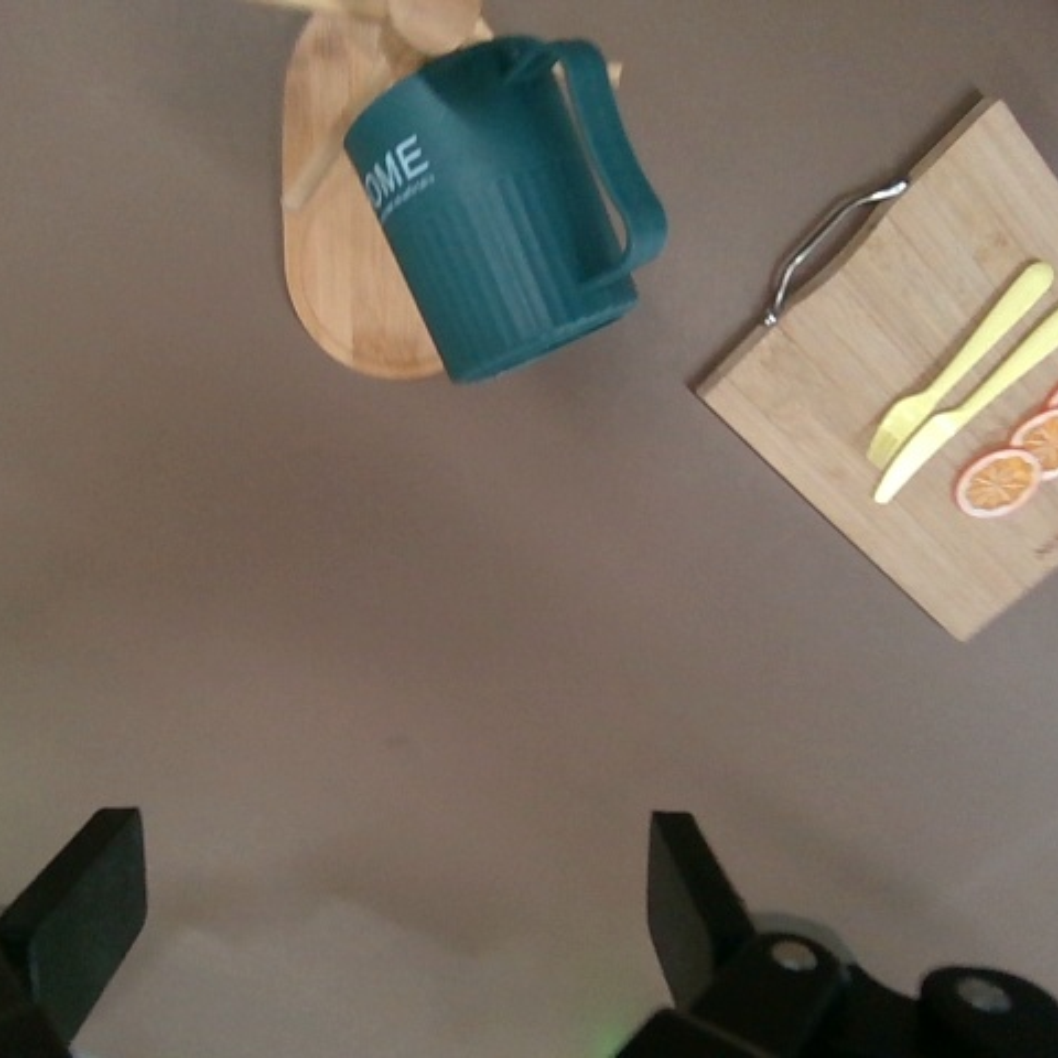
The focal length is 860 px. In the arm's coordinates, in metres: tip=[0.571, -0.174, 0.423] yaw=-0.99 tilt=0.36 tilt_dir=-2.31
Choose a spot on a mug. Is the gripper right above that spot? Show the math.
Mug: pixel (490, 164)
Spot straight below the gripper: (369, 359)
Error right in the image ≈ 0.043 m
Error up in the image ≈ 0.119 m
Image right, in the arm's axes = (cos(yaw), sin(yaw)) = (cos(-0.99), sin(-0.99)) = (0.549, -0.836)
Image up, in the arm's axes = (-sin(yaw), cos(yaw)) = (0.836, 0.549)
Move = error right × image right + error up × image up = 0.043 × (0.549, -0.836) + 0.119 × (0.836, 0.549) = (0.123, 0.029) m
New position = tip + move = (0.571, -0.174) + (0.123, 0.029) = (0.694, -0.145) m
Distance to move = √(0.123² + 0.029²) = 0.126 m
Lined up (within 0.02 m)? 0.126 ≥ 0.02, so no
